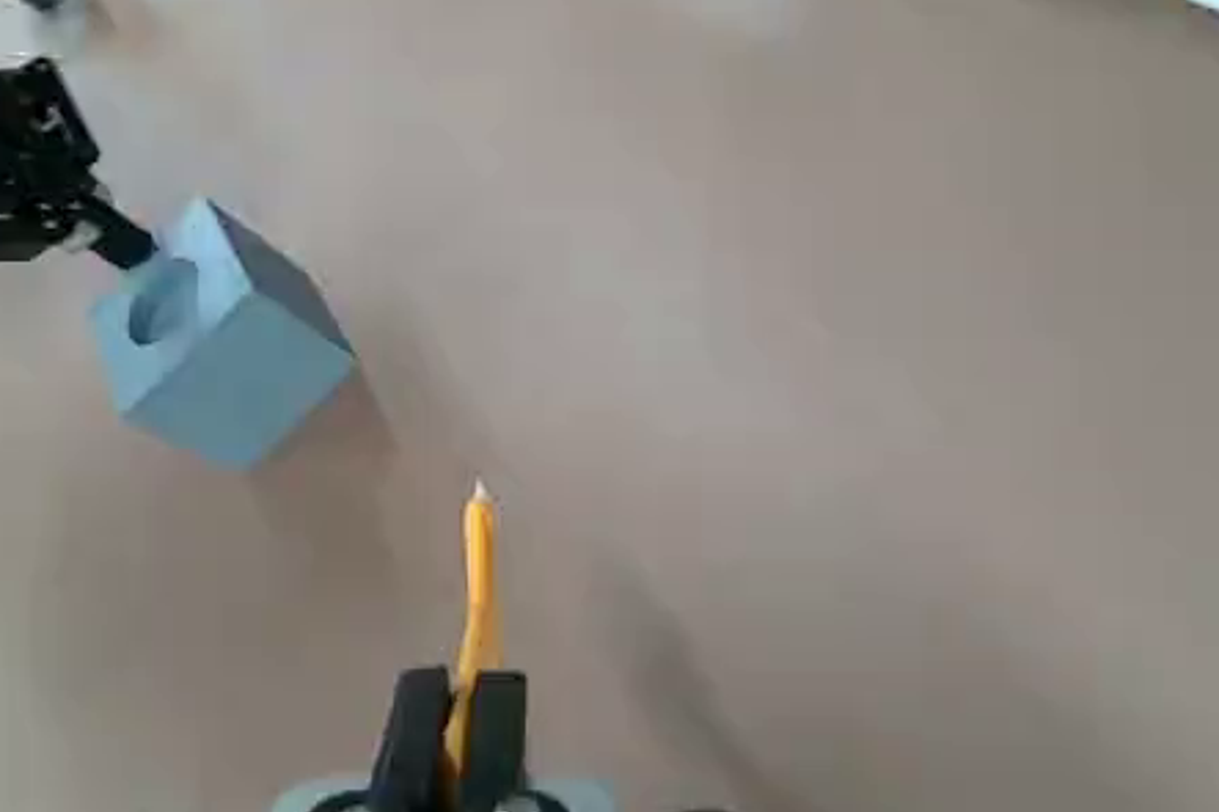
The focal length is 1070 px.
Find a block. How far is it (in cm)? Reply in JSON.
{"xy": [224, 345], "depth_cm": 50.0}
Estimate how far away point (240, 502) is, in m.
0.547
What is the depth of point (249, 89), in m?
0.755
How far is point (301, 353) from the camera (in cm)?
52.5
